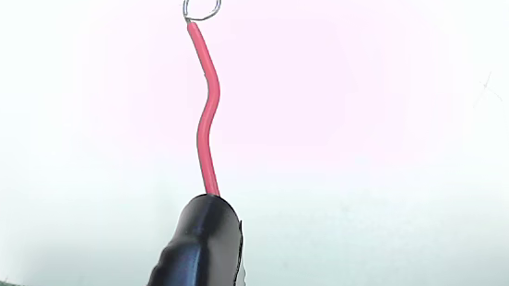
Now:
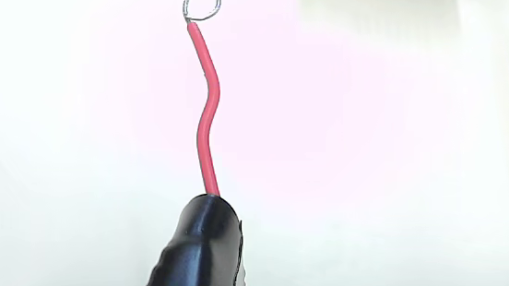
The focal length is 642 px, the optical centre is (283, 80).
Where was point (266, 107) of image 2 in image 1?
[284, 25]
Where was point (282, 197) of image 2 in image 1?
[302, 125]
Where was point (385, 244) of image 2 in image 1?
[421, 180]
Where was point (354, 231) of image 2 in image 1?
[385, 163]
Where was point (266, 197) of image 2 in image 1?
[284, 125]
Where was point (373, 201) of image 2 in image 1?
[407, 130]
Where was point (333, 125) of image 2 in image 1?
[359, 45]
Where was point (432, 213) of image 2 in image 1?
[472, 144]
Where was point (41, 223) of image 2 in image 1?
[30, 161]
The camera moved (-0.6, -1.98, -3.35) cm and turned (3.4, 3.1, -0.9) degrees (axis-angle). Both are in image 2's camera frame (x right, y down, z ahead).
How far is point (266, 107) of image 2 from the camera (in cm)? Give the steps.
In image 1: (284, 25)
Lens distortion: small
Without the rotation = (284, 25) rotated by (-3.4, -3.1, 0.9) degrees = (250, 63)
Shift in y = 63 - 107 = -44 px
Pixels from centre = 63 - 80 = -17 px
Depth = (focal length * move down - pixels from centre * move ahead) / shift = (642 * (-1.98) - (-17) * (-3.35)) / (-44) = (-1271.16 - 56.95) / (-44) = -1328.11 / (-44) = 30.2 cm
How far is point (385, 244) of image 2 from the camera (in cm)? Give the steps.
In image 1: (421, 180)
Lens distortion: too large to triangulate
Depth ≈ 27.4 cm
